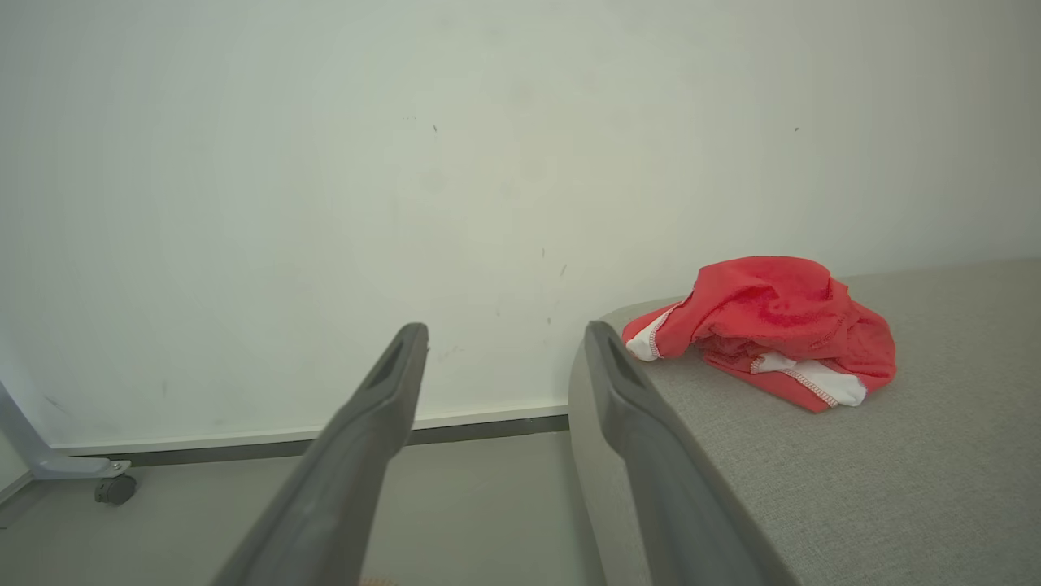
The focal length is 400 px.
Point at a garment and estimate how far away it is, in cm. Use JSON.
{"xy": [771, 318], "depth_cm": 32.6}
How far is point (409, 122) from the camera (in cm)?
58.3
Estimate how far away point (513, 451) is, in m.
0.788
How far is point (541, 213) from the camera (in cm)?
64.0
